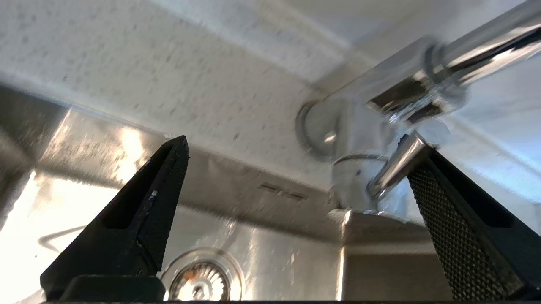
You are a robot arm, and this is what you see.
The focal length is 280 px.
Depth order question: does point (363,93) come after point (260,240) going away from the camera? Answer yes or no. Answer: no
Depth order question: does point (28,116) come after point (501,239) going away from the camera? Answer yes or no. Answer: yes
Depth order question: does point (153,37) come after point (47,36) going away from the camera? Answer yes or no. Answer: yes
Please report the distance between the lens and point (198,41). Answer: about 205 millimeters
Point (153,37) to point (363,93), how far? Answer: about 147 millimeters
